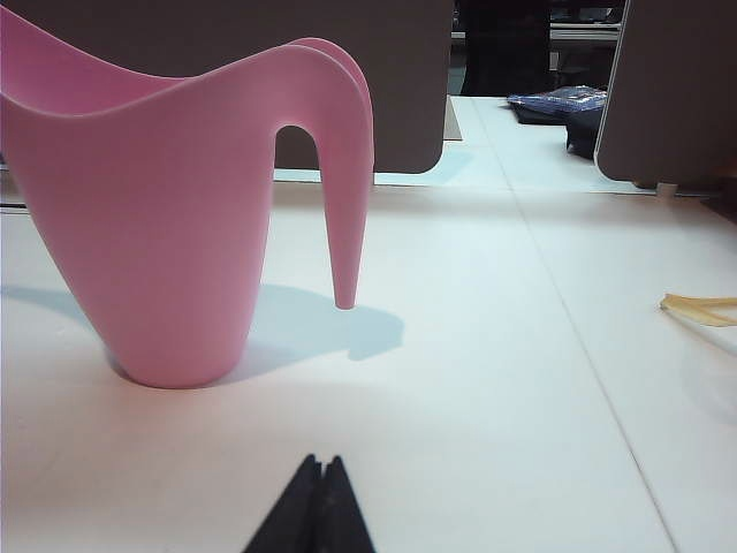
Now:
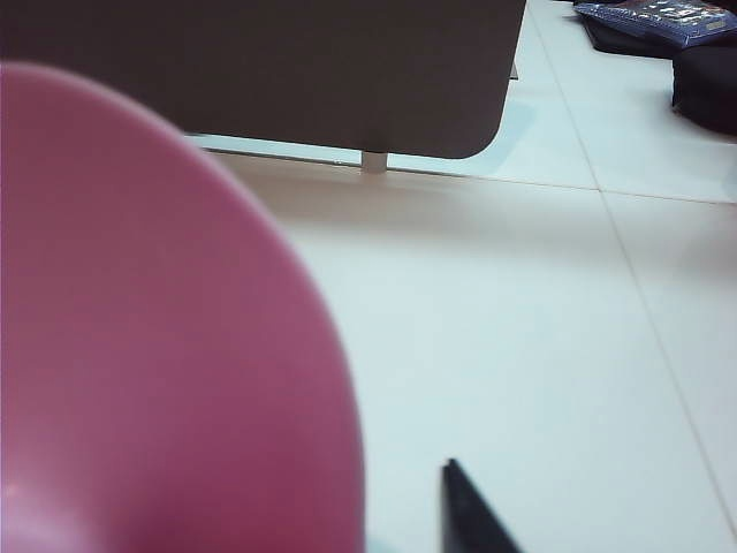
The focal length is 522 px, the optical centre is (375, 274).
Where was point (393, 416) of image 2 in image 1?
[386, 274]
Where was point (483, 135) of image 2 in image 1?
[433, 156]
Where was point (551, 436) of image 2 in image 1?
[471, 278]
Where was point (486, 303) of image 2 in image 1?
[438, 236]
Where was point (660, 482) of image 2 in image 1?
[528, 290]
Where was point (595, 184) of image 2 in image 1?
[510, 187]
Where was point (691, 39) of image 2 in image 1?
[583, 110]
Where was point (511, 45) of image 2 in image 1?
[443, 100]
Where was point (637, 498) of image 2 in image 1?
[515, 295]
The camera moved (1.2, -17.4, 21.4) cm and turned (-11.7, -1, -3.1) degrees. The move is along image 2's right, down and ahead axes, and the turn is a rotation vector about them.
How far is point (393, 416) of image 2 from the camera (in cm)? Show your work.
Match in image 1: (386, 274)
Lens distortion: small
Corrected for the turn = (386, 274) rotated by (11.7, 1, 3.1) degrees = (398, 167)
Disparity in y = 167 - 416 = -249 px
Pixels from centre = 167 - 274 = -107 px
Depth = (focal length * move down - pixels from centre * move ahead) / disparity = (522 * (-17.4) - (-107) * 21.4) / (-249) = (-9082.8 - (-2289.8)) / (-249) = -6793 / (-249) = 27.3 cm
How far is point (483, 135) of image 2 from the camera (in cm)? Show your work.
Match in image 1: (433, 156)
Lens distortion: small
Corrected for the turn = (433, 156) rotated by (11.7, 1, 3.1) degrees = (457, 40)
Disparity in y = 40 - 135 = -95 px
Pixels from centre = 40 - 274 = -234 px
Depth = (focal length * move down - pixels from centre * move ahead) / disparity = (522 * (-17.4) - (-234) * 21.4) / (-95) = (-9082.8 - (-5007.6)) / (-95) = -4075.2 / (-95) = 42.9 cm
